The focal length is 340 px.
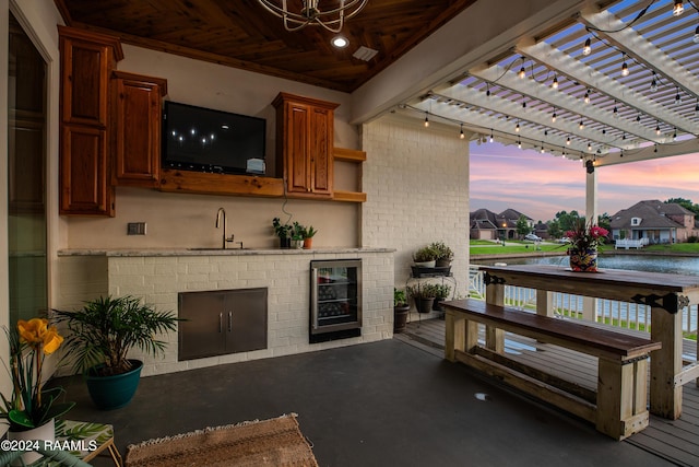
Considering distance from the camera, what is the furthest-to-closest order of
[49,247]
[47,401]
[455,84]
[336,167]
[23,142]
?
[336,167] > [455,84] > [49,247] > [23,142] > [47,401]

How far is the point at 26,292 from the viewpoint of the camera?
7.96 ft

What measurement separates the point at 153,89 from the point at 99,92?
17.4 inches

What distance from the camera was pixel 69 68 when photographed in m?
2.98

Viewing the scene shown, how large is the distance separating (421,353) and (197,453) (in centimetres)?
242

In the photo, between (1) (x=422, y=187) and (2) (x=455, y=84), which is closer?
(2) (x=455, y=84)

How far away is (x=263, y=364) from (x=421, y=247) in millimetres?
2940

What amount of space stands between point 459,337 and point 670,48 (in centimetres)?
324

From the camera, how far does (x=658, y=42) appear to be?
294 cm

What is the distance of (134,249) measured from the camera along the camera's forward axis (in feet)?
11.5

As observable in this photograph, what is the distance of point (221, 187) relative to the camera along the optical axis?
3668 mm

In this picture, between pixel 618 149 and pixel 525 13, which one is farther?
pixel 618 149

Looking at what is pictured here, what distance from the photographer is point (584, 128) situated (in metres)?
4.95

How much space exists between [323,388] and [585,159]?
5.76 metres

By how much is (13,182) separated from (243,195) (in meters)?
1.99

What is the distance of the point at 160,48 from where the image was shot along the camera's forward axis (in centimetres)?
365

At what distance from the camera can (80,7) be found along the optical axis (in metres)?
3.10

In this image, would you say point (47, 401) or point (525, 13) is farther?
point (525, 13)

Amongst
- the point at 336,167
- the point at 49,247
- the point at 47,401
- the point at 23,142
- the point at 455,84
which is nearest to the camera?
the point at 47,401

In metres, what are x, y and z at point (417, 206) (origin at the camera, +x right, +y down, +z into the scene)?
(1.06, -0.42, 5.28)

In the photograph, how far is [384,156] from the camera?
16.3ft

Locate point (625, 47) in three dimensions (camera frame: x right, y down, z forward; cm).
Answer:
(223, -150, 275)

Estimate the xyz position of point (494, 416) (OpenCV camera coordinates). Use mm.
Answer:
(1034, 1304, 2430)
